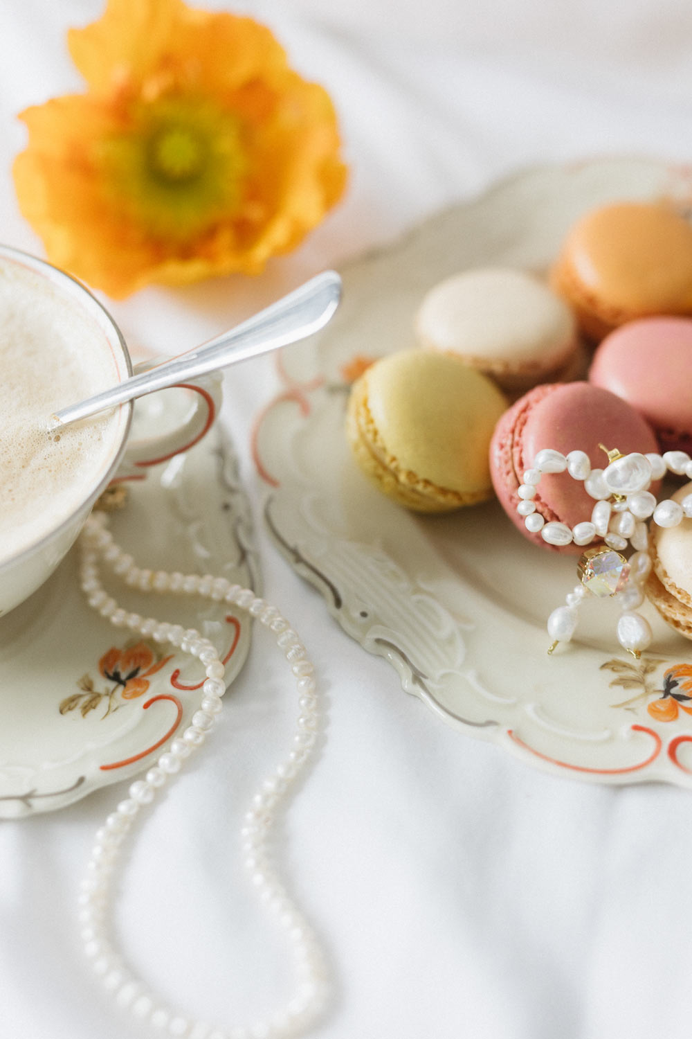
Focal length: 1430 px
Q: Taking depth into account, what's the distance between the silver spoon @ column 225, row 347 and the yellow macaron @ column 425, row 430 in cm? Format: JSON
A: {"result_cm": 5.9}
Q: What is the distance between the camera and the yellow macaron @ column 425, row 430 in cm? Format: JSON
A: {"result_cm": 38.1}
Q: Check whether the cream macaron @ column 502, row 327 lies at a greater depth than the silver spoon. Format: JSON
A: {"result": true}
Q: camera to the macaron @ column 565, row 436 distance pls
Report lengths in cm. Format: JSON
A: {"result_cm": 36.5}
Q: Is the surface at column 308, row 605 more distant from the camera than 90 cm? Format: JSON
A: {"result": false}
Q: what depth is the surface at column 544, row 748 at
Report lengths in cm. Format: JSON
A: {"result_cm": 34.5}
